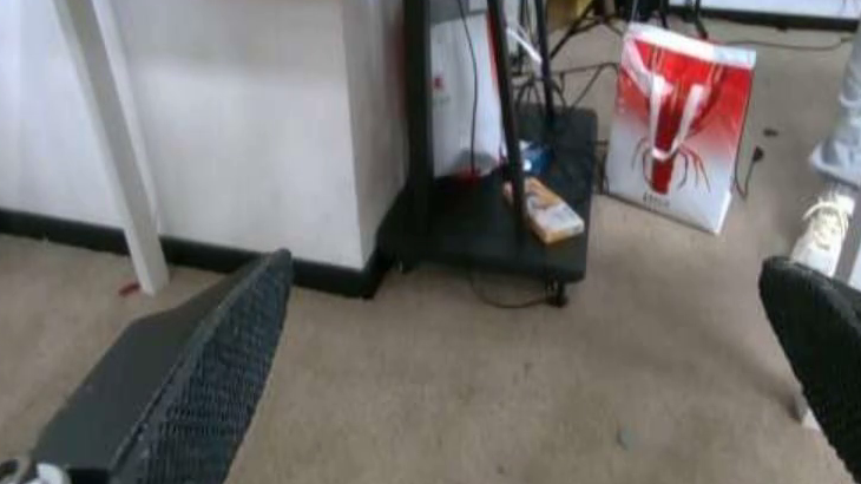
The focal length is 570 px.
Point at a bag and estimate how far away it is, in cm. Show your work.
Pixel: (683, 86)
Edge pixels: (613, 116), (740, 140)
Apparent size = √((740 − 613)² + (140 − 116)²) = 129 px
Real size ≈ 28.0 cm
Distance from the camera = focal length × real size ÷ apparent size = 570 × 28.0 ÷ 129 = 123.7 cm
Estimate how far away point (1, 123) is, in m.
1.169
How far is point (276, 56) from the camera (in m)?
0.973
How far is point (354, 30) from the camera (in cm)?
96.1
